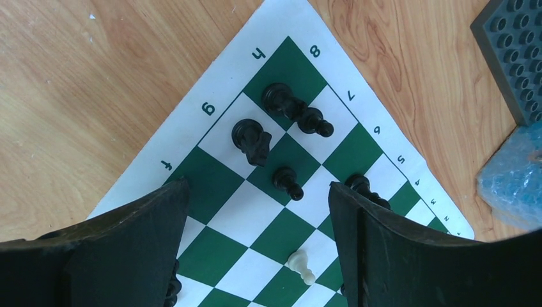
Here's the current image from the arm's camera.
> To grab the white pawn at column 298, row 260, do I steer left or right?
right
> how far in front of the tool tip is the black pawn at column 285, row 176, along the approach
[centimeters]
1.5
> Is the arm lined up on the black pawn at column 285, row 176, give or take 5 cm? Answer yes or no.
yes
